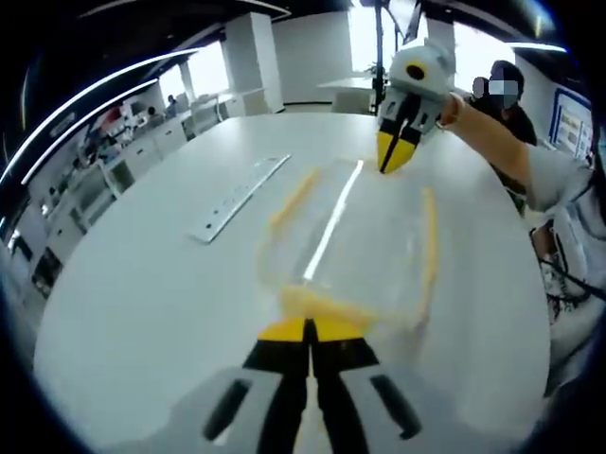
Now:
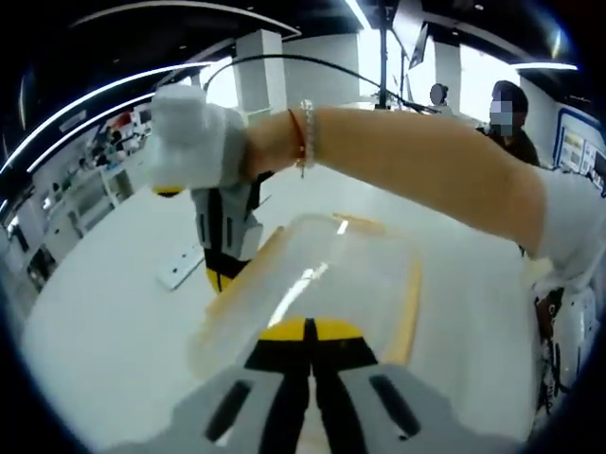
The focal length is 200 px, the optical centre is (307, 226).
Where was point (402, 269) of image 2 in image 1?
[419, 204]
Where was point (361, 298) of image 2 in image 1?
[390, 225]
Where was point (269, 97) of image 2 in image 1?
[262, 78]
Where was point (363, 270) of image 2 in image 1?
[387, 205]
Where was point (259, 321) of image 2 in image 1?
[306, 250]
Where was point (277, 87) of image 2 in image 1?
[269, 67]
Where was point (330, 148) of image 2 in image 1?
moved
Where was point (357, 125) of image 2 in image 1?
moved
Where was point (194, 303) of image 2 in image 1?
[236, 247]
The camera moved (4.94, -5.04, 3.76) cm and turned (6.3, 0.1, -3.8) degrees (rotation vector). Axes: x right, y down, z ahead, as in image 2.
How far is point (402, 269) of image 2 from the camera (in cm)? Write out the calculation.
In image 1: (419, 204)
Lens distortion: too large to triangulate
Estimated depth ~ 24.6 cm
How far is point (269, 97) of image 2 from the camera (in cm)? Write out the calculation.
In image 1: (262, 78)
Lens distortion: too large to triangulate
Estimated depth ~ 360.5 cm
